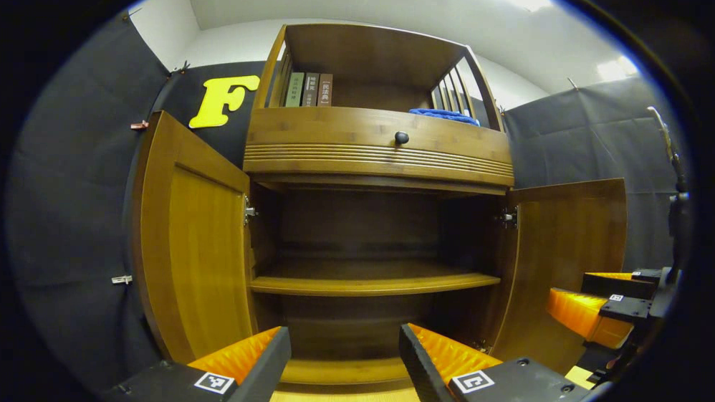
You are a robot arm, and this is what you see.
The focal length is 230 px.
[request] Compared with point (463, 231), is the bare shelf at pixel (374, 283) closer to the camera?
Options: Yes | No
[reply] Yes
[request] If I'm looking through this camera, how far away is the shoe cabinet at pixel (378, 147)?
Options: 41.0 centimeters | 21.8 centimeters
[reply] 41.0 centimeters
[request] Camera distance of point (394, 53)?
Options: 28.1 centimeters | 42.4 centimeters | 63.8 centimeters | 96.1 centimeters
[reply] 63.8 centimeters
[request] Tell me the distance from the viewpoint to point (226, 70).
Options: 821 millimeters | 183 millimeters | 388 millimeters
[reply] 821 millimeters
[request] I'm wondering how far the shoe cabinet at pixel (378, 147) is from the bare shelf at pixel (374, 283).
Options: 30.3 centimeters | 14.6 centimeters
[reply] 30.3 centimeters
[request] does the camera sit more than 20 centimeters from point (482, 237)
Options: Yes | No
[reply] Yes
